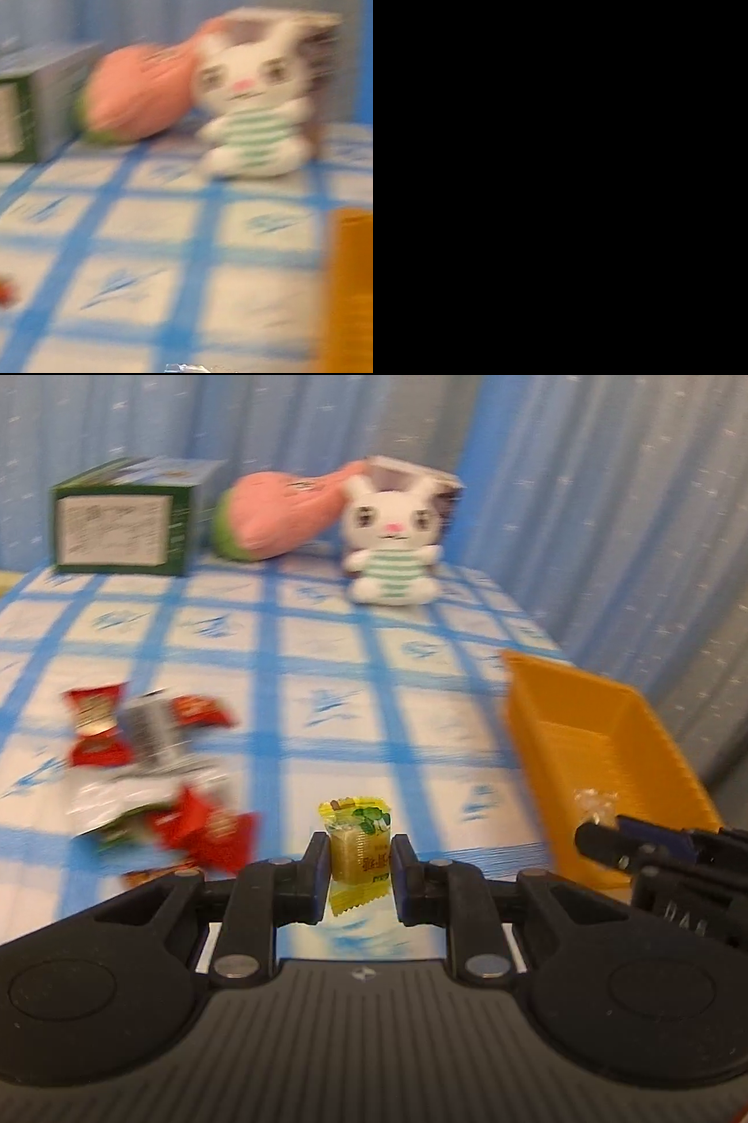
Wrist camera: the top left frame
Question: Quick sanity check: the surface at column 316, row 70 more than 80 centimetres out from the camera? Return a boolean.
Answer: False

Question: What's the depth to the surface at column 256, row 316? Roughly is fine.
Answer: Around 37 centimetres

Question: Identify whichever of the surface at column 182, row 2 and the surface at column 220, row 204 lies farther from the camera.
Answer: The surface at column 182, row 2

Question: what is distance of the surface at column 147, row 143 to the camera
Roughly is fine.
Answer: Around 70 centimetres

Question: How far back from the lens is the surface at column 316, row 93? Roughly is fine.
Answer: Around 60 centimetres

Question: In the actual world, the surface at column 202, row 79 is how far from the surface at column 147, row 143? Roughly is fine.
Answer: Around 15 centimetres

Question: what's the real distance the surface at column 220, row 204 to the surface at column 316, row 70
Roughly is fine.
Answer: Around 22 centimetres

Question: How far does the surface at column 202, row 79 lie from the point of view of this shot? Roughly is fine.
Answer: Around 59 centimetres

